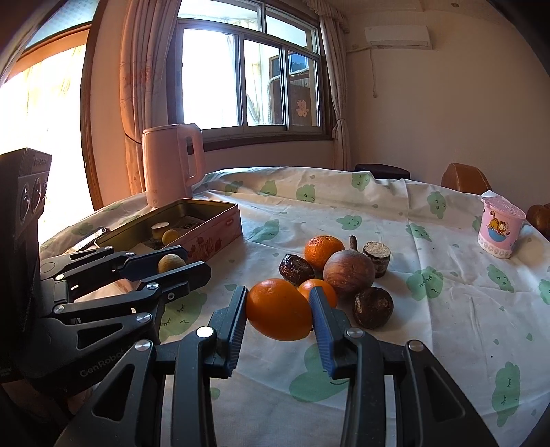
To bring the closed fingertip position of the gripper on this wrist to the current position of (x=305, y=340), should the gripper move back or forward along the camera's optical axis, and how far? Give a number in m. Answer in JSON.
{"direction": "forward", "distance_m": 0.024}

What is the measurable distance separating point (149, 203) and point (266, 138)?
1.304 m

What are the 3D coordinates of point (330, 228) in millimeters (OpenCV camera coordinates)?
(86, -13, 332)

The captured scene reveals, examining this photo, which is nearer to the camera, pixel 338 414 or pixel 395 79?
pixel 338 414

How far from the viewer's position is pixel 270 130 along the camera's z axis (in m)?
1.649

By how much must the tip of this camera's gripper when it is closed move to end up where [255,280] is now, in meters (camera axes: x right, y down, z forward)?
(-0.024, 0.010, 0.097)

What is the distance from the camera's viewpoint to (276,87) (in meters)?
1.603

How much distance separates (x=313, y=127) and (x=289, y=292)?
2309mm

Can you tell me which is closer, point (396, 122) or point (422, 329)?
point (422, 329)

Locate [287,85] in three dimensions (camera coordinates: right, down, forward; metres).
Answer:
(0.091, -1.407, 1.589)

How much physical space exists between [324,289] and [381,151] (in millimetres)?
2530

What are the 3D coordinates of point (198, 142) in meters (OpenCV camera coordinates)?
(-0.198, -0.237, 0.465)

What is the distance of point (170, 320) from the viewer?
0.559 feet

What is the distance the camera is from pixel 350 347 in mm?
70

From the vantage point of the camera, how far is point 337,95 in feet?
6.125

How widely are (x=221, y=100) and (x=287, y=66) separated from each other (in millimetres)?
812

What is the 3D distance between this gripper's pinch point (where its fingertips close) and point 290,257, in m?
0.093

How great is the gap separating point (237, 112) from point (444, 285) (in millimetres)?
1663

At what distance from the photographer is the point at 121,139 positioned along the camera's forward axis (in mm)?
813

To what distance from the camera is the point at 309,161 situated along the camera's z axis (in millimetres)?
2035

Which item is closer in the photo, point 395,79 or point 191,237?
point 191,237

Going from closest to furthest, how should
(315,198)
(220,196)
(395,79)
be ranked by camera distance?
(315,198) → (220,196) → (395,79)

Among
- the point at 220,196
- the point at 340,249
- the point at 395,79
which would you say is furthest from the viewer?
the point at 395,79

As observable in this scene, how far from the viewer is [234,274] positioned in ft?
0.774

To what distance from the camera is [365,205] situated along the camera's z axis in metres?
0.390

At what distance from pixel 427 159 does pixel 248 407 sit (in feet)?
8.384

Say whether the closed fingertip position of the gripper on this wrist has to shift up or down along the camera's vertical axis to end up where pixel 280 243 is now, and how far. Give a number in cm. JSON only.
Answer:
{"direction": "up", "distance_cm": 2.8}
